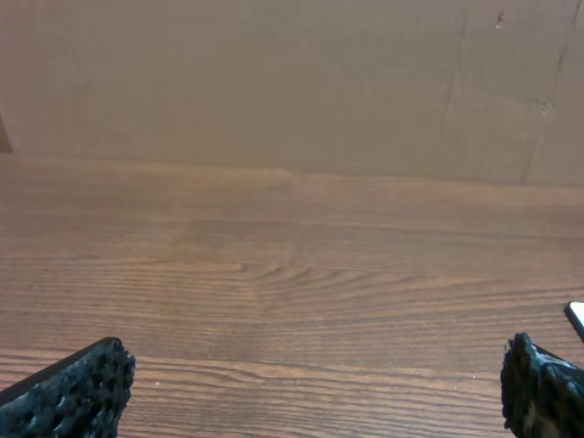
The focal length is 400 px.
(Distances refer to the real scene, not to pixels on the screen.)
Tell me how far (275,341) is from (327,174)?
344 mm

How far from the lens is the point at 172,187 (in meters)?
0.568

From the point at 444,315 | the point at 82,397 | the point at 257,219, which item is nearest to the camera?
the point at 82,397

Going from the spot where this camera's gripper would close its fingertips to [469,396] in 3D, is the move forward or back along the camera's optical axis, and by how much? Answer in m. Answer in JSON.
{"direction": "forward", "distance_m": 0.182}

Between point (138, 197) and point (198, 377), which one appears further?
point (138, 197)

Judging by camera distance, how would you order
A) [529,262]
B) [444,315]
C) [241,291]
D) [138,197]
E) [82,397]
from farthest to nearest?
[138,197] > [529,262] > [241,291] > [444,315] > [82,397]

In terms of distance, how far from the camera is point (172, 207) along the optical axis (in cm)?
51.9

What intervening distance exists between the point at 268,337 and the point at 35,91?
1.815 feet

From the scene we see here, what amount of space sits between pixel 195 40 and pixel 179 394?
46.8 centimetres

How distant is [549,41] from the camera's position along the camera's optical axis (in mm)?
510

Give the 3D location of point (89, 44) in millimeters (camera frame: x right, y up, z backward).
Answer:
(-286, 248, -580)

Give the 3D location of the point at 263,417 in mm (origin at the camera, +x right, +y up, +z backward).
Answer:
(-19, -134, -266)

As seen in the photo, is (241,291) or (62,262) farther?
(62,262)

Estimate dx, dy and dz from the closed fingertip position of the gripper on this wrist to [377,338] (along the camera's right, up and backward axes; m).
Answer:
(0.065, -0.066, -0.230)

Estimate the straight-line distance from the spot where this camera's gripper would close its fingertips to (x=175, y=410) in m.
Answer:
0.219

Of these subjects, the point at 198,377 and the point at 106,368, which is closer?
the point at 106,368

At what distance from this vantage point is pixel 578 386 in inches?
2.59

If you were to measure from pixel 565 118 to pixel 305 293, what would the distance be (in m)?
0.486

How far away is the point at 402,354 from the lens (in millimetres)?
311

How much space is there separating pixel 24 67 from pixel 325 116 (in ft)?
1.468

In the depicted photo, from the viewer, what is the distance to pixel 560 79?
0.531m

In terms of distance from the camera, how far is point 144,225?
0.480 m

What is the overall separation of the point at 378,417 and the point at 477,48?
1.623 feet

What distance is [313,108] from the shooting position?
23.18 inches

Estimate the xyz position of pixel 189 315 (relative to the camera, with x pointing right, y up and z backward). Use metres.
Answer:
(-0.089, -0.084, -0.350)

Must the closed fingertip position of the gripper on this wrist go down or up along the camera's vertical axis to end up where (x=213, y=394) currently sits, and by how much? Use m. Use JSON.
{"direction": "down", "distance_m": 0.090}

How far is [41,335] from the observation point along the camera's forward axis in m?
0.333
